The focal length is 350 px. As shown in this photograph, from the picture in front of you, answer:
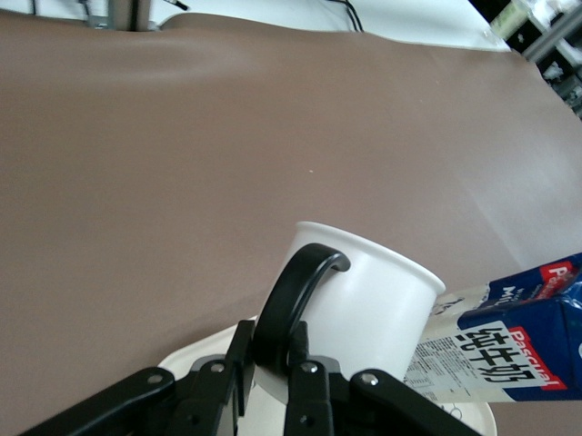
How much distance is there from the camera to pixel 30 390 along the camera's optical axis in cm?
23.5

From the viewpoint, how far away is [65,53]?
1.244 feet

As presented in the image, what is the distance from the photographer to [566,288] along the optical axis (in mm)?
225

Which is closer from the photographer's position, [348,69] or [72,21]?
[72,21]

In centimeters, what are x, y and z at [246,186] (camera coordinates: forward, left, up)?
(39.8, 5.3, 4.0)

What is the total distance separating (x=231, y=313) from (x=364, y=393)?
23.0cm

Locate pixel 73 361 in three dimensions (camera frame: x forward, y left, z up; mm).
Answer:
(252, 159, -101)

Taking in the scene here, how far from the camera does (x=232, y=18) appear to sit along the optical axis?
53.9cm

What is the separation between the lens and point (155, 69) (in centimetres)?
42.3

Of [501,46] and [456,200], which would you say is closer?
[456,200]

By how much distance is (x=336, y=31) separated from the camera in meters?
0.68

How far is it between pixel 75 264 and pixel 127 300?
5.1cm

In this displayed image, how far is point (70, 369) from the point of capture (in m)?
0.25

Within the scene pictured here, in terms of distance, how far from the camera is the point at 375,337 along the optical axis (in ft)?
0.53

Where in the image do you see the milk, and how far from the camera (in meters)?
(513,350), 0.243 meters

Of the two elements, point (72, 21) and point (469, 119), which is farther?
point (469, 119)

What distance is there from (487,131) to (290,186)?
1.804 feet

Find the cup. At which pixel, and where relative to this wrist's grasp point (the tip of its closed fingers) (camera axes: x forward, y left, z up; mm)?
(367, 305), offset (-2, -44, 24)

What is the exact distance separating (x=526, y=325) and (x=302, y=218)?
241 millimetres
